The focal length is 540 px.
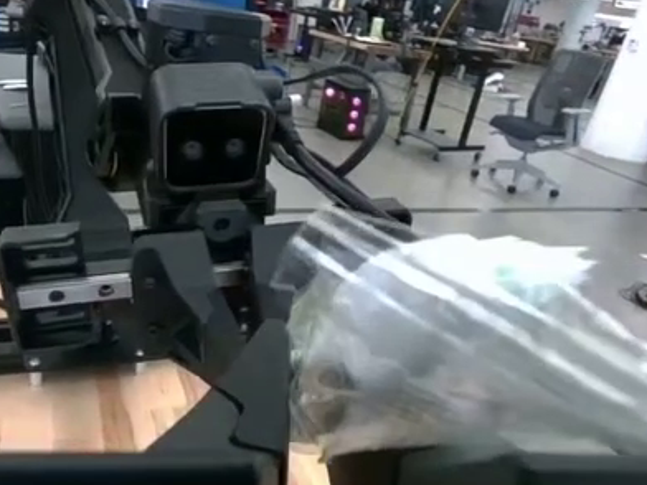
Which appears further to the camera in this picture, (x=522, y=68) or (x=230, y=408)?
(x=522, y=68)

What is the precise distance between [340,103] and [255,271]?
544.9 centimetres

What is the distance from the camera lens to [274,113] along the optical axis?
23.9cm

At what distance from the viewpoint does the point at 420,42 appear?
18.365 feet

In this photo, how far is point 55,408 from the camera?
488 millimetres

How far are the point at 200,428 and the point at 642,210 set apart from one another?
5.513m

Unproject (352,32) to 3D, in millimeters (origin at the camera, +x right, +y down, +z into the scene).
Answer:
(289, -2268, 5904)

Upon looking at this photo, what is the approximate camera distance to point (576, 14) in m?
5.813

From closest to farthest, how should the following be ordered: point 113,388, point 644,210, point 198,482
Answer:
point 198,482
point 113,388
point 644,210

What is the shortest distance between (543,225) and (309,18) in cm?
344.9

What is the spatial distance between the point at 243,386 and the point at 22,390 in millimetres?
528

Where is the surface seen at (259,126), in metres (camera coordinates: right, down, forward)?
(-0.028, -0.050, 0.230)

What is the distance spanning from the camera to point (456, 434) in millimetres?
64

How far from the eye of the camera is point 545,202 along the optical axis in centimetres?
461.9

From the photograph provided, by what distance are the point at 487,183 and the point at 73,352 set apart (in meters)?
4.664

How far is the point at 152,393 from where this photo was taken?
53.8cm

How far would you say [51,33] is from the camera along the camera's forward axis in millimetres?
454

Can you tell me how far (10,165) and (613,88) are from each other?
20.884 feet

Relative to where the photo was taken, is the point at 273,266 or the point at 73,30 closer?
the point at 273,266

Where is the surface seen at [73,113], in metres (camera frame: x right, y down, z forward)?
(-0.231, -0.120, 0.471)

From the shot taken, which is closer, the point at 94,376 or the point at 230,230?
the point at 230,230

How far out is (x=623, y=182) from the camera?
5.553 metres

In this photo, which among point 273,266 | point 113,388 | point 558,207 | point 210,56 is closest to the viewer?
point 273,266
